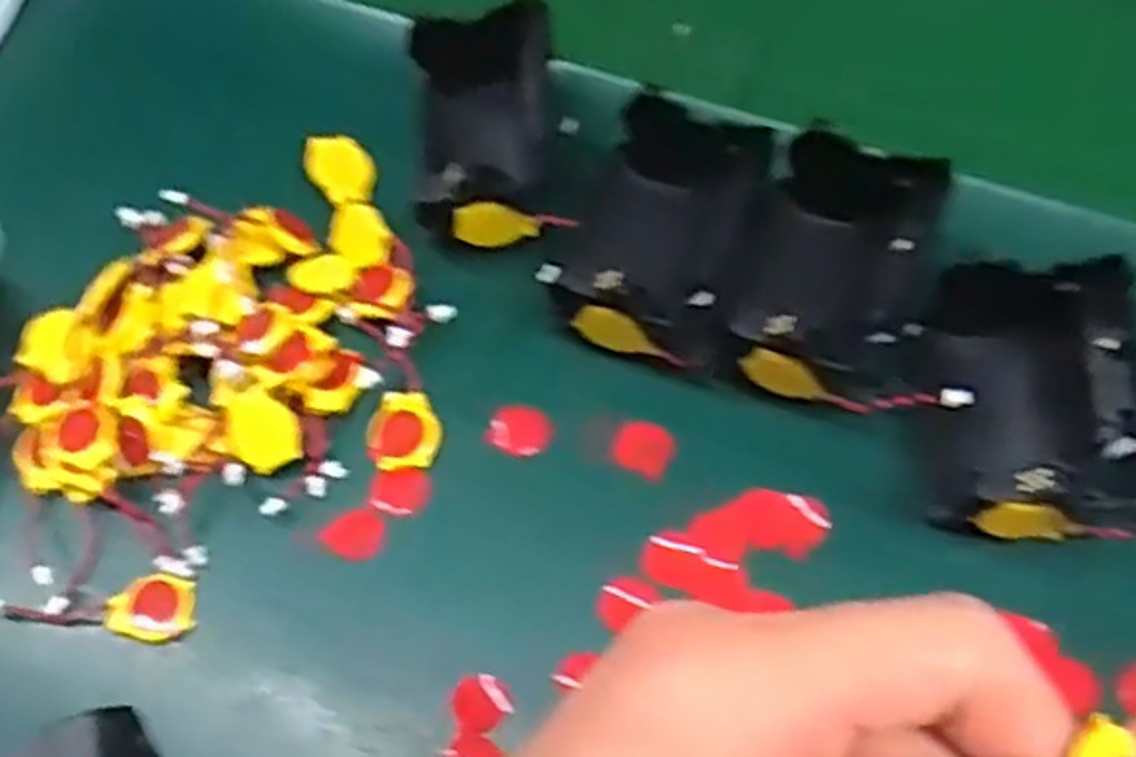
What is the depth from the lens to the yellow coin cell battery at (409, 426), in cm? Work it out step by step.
Edge pixels: (400, 391), (400, 469)
Physical size across the line of sight ≈ 2.3 cm
Size in pixels = 469 - 391 = 78 px
Focal length ≈ 1120 px
Depth = focal length · physical size / size in pixels = 1120 · 2.3 / 78 = 33.0 cm
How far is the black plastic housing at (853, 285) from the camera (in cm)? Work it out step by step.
Edge pixels: (871, 151), (792, 401)
Physical size across the line of sight ≈ 7.5 cm
Size in pixels = √((871 - 792)² + (401 - 151)²) = 262 px
Depth = focal length · physical size / size in pixels = 1120 · 7.5 / 262 = 32.1 cm
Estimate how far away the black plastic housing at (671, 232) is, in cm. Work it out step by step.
Edge pixels: (685, 109), (606, 352)
Physical size across the line of sight ≈ 7.6 cm
Size in pixels = √((685 - 606)² + (352 - 109)²) = 256 px
Depth = focal length · physical size / size in pixels = 1120 · 7.6 / 256 = 33.2 cm
